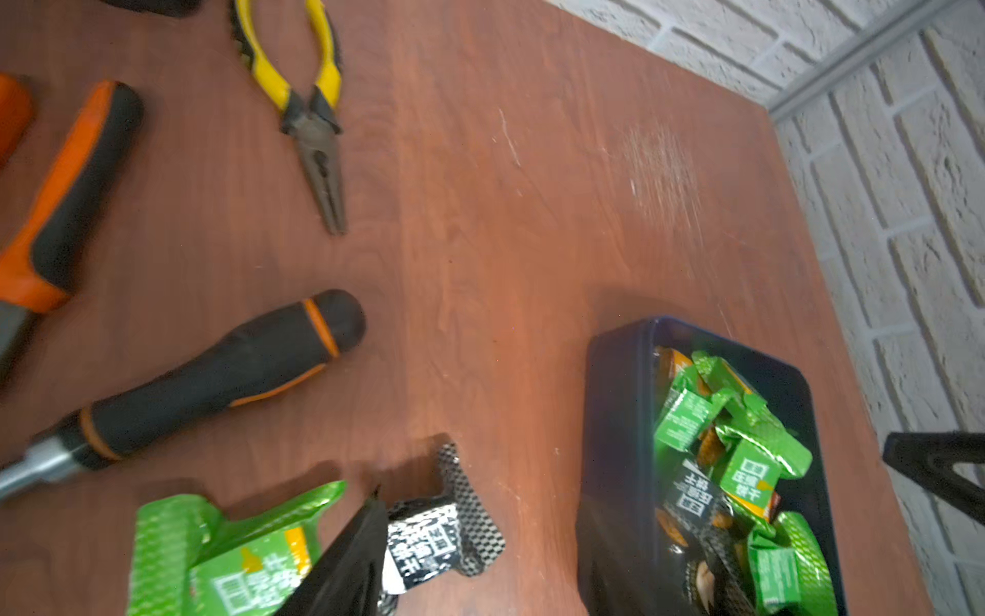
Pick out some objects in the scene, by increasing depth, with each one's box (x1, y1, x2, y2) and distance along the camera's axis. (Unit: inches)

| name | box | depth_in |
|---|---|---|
| green candy wrapper | [127, 482, 345, 616] | 5.7 |
| orange black handled tool | [0, 290, 366, 499] | 6.1 |
| black candy wrapper | [383, 496, 461, 594] | 6.8 |
| yellow black pliers | [230, 0, 347, 235] | 8.4 |
| green candy wrapper | [747, 531, 801, 616] | 9.4 |
| green candy wrapper | [773, 511, 838, 616] | 9.4 |
| black candy wrapper | [664, 460, 723, 536] | 9.5 |
| green candy wrapper | [712, 440, 781, 522] | 9.8 |
| green candy wrapper | [654, 365, 730, 452] | 10.0 |

